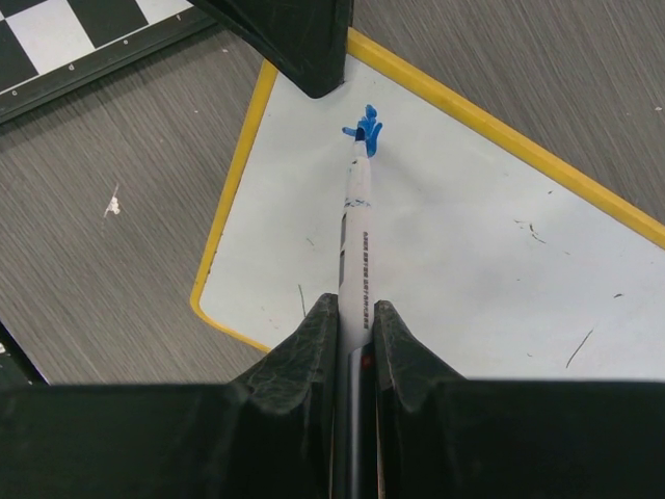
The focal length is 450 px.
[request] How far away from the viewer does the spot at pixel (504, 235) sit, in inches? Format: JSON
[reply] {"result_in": 6.6}
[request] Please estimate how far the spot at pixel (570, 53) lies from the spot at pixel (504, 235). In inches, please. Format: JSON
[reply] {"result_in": 9.9}
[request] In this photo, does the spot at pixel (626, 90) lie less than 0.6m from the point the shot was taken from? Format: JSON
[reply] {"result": true}
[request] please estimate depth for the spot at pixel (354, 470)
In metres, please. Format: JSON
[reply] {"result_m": 0.093}
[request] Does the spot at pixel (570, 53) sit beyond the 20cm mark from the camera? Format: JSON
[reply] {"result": true}
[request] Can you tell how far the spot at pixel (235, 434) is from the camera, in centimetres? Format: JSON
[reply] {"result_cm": 4.0}
